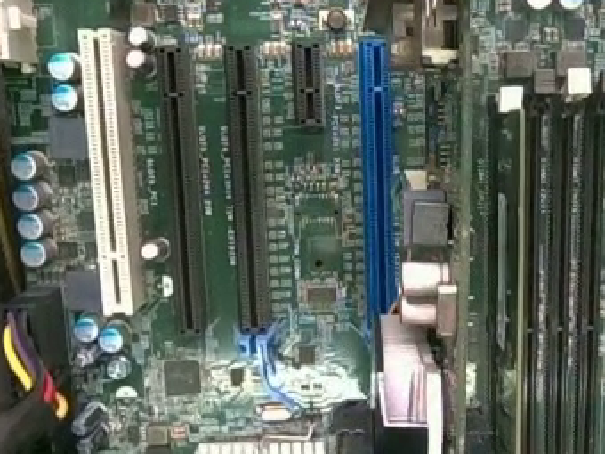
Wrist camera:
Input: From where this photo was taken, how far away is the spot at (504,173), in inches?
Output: Around 8.1 inches.
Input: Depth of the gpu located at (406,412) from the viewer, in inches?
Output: Around 5.0 inches.
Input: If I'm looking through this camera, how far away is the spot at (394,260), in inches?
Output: Around 8.8 inches.
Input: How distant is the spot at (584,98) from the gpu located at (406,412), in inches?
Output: Around 4.9 inches.
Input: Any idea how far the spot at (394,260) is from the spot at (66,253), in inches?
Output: Around 4.1 inches.
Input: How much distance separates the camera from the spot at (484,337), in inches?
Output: Around 9.0 inches.
